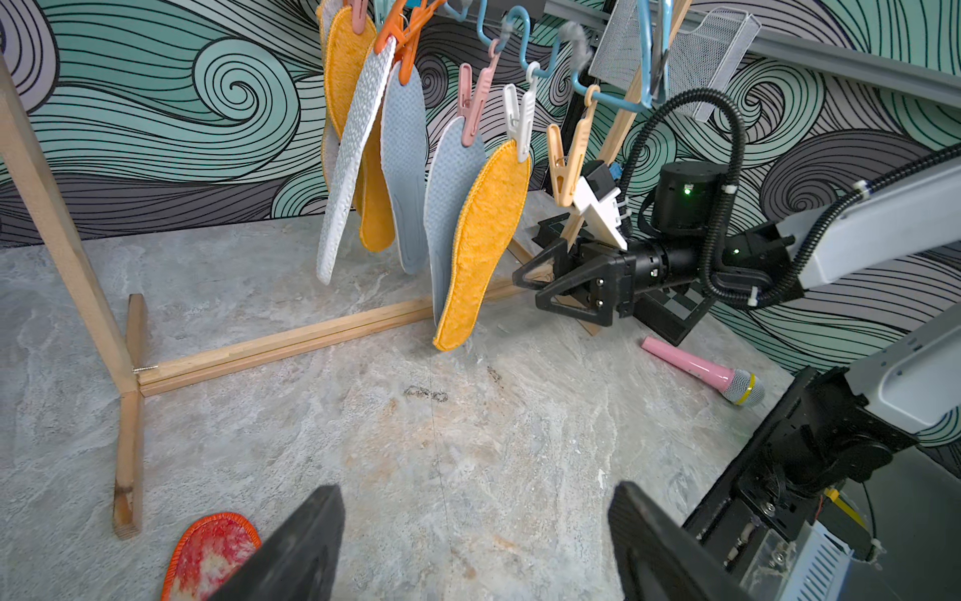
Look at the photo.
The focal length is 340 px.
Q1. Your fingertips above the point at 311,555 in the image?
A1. Yep

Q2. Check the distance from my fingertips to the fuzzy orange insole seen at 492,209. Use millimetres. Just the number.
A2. 275

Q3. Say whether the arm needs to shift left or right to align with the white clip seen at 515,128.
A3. right

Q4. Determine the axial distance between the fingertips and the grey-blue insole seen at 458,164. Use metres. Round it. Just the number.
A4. 0.29

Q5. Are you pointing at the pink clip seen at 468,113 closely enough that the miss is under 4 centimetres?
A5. Nope

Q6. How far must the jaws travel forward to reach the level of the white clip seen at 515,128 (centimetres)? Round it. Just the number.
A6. 27

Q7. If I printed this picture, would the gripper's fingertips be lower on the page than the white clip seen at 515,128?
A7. Yep

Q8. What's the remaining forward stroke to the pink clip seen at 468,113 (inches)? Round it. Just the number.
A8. 11

